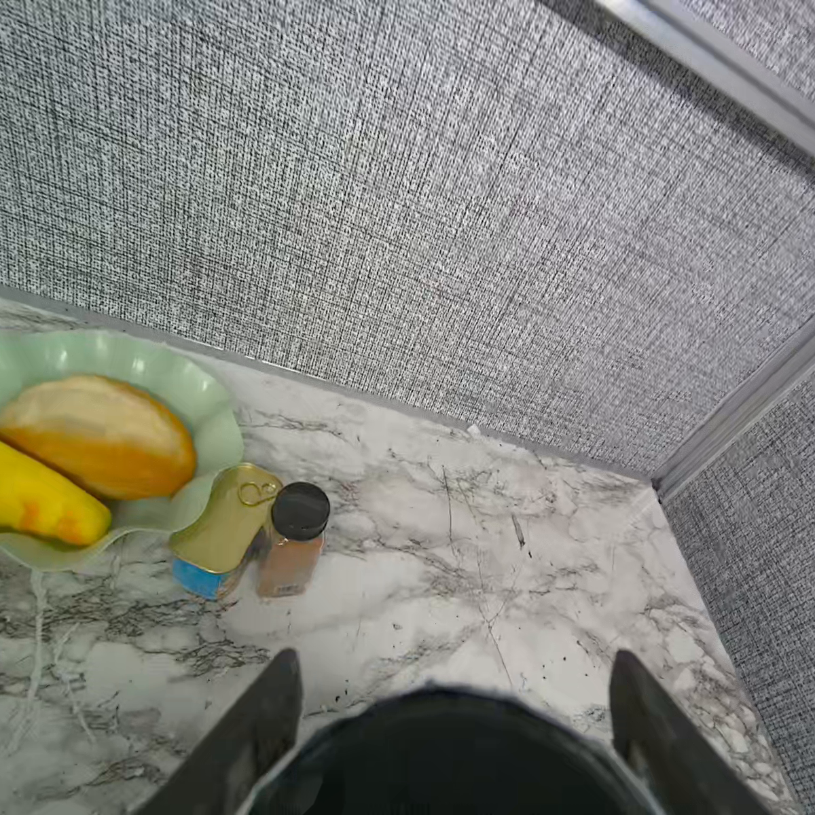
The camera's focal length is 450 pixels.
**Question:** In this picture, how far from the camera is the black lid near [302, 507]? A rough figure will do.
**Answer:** I'd say 34 centimeters.

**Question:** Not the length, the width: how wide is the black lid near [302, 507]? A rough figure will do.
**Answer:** Close to 4 centimeters.

